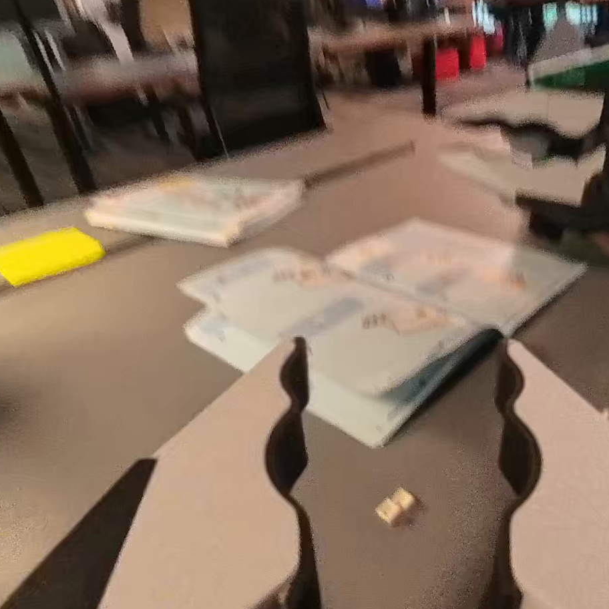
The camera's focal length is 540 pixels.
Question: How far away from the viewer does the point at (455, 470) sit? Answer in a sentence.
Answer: Seen from the camera, the point at (455, 470) lies at a depth of 237 millimeters.

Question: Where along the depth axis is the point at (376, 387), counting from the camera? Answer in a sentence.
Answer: The picture puts the point at (376, 387) at a depth of 260 millimeters.

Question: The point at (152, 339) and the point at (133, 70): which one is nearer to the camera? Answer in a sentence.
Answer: Comparing the point at (152, 339) and the point at (133, 70), the smaller distance from the camera belongs to the point at (152, 339).

